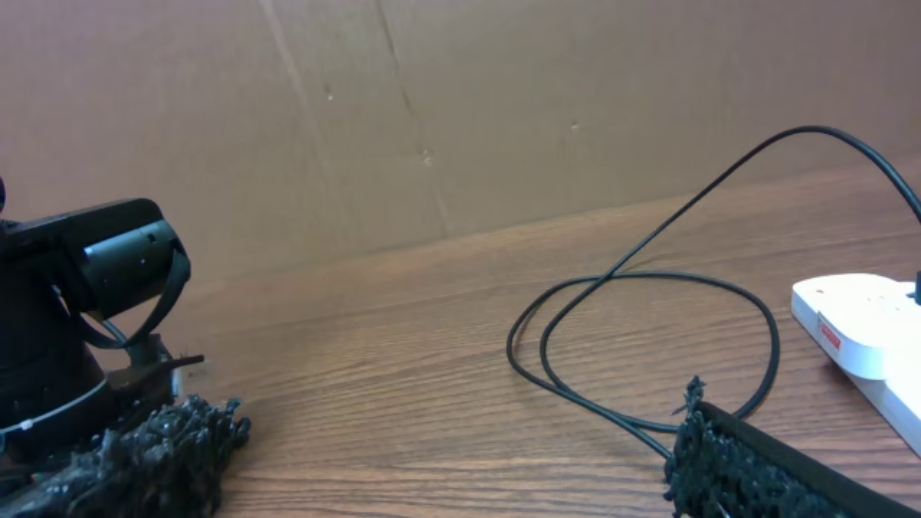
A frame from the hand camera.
### How should I move, left or right, to get my gripper in line with the white power strip at (855, 308)?
[A] left [B] right
B

### Give the along-axis distance from the fingertip plane to the white power strip at (855, 308).
[A] 6 cm [B] 11 cm [C] 4 cm [D] 18 cm
D

